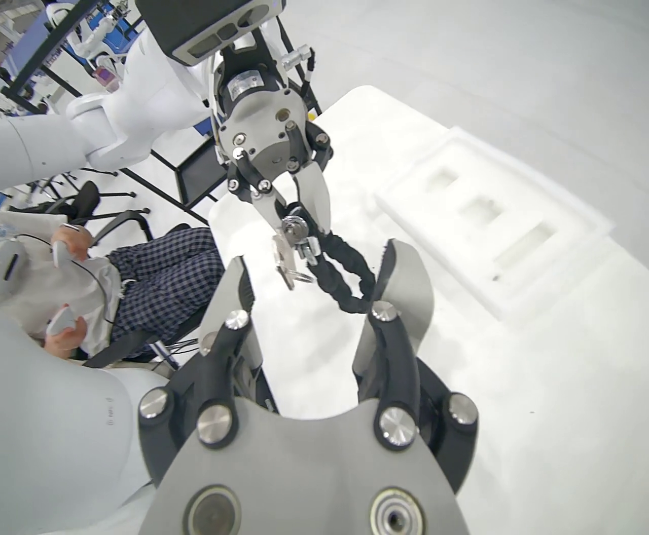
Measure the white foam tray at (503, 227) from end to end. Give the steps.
True span ≈ 30.0 cm
Endpoints: (429, 152), (559, 275)
Apparent span = √((559 − 429)² + (275 − 152)²) = 179 px
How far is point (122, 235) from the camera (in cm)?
207.0
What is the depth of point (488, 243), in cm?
36.6
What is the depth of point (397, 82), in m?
1.481
